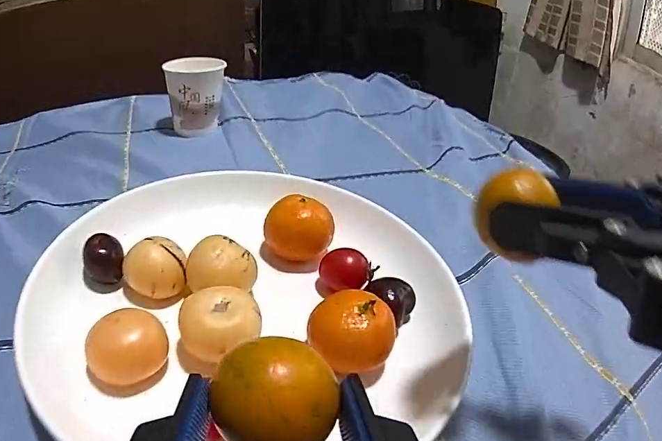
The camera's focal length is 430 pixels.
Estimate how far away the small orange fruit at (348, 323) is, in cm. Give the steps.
Real span: about 4.4 cm
Edge pixels: (324, 299), (384, 361)
Span in pixels = sqrt((384 - 324)^2 + (361 - 299)^2) = 86 px
Depth = focal length * real span / span in pixels = 430 * 4.4 / 86 = 22.0 cm
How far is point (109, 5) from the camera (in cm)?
98.9
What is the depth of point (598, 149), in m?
1.155
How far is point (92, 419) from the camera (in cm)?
18.3
